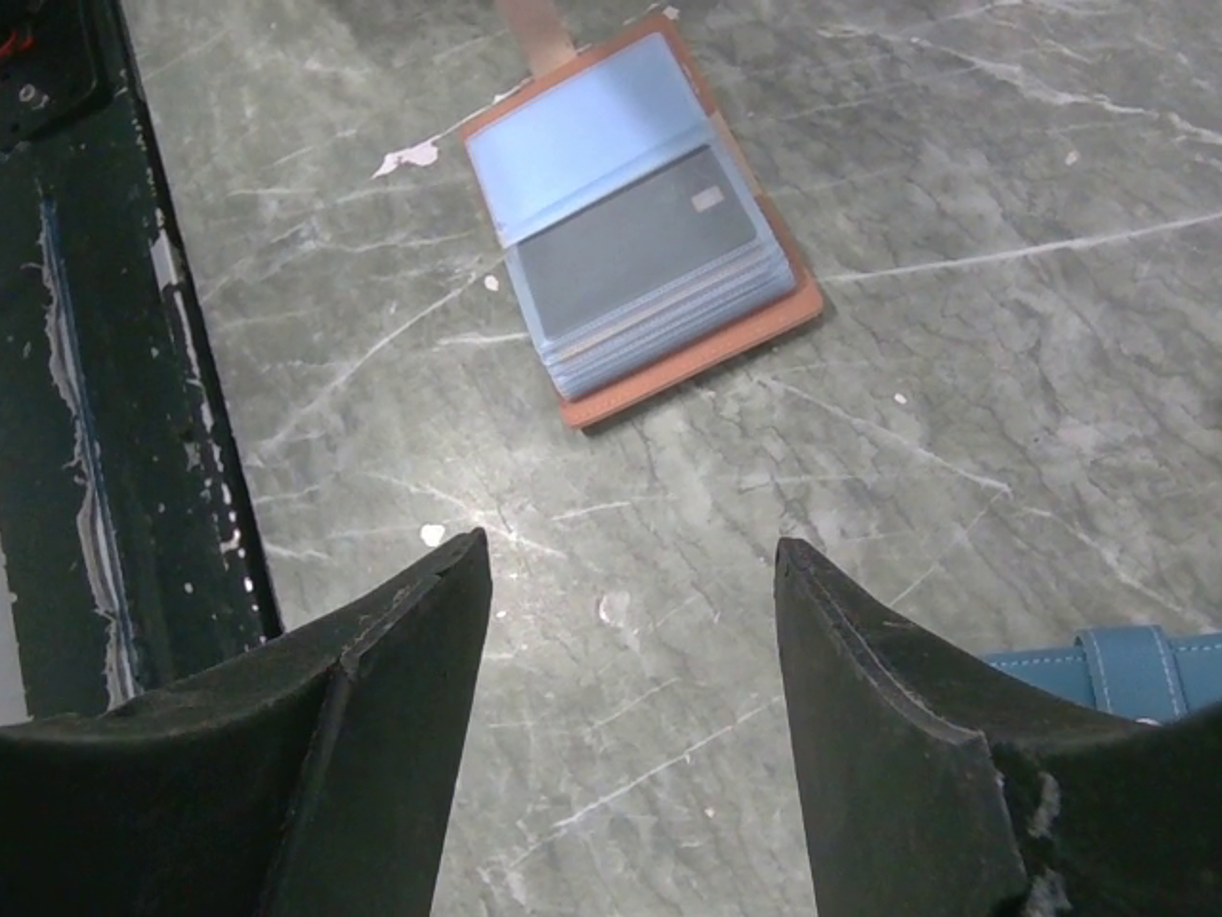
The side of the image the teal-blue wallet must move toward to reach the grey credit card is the left.
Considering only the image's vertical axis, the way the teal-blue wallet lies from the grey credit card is down.
